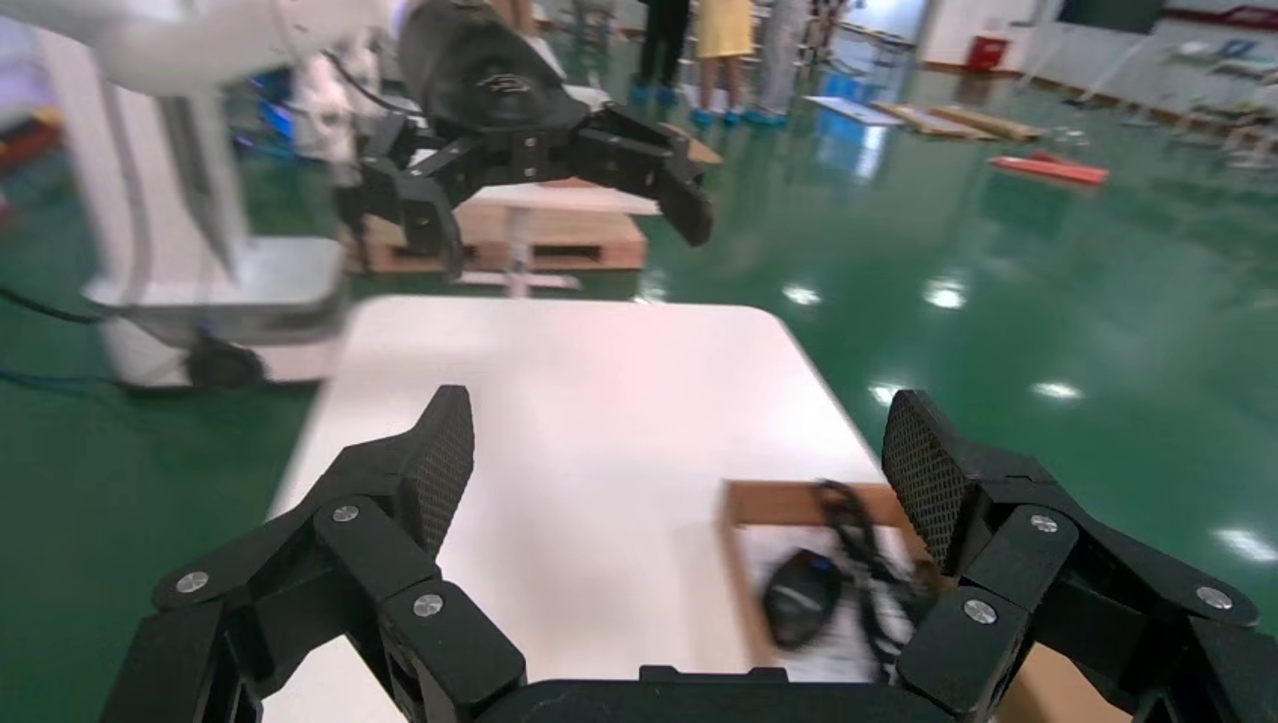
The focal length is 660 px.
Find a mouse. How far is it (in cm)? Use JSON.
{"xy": [799, 595], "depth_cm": 49.6}
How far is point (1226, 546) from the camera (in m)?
1.659
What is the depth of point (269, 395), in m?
1.772
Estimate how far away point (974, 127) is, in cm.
466.9
